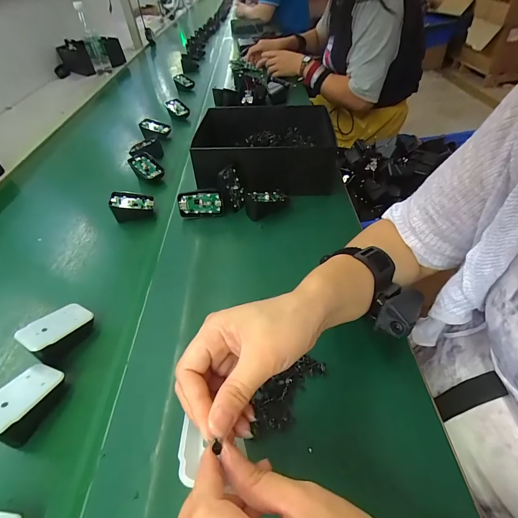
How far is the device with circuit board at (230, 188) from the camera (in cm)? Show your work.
Edge pixels: (223, 168), (239, 210)
Physical size ~ 7.3 cm
Size in the image = sqrt((239 - 223)**2 + (210 - 168)**2) = 45 px
Focal length ~ 310 px
Depth = focal length * physical size / size in the image = 310 * 7.3 / 45 = 50.3 cm
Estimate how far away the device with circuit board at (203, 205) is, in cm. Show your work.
Edge pixels: (178, 205), (223, 202)
Physical size ~ 7.4 cm
Size in the image = sqrt((223 - 178)**2 + (205 - 202)**2) = 45 px
Depth = focal length * physical size / size in the image = 310 * 7.4 / 45 = 51.0 cm
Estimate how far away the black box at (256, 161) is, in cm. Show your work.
Edge pixels: (190, 150), (337, 150)
Physical size ~ 27.3 cm
Size in the image = 337 - 190 = 147 px
Depth = focal length * physical size / size in the image = 310 * 27.3 / 147 = 57.6 cm
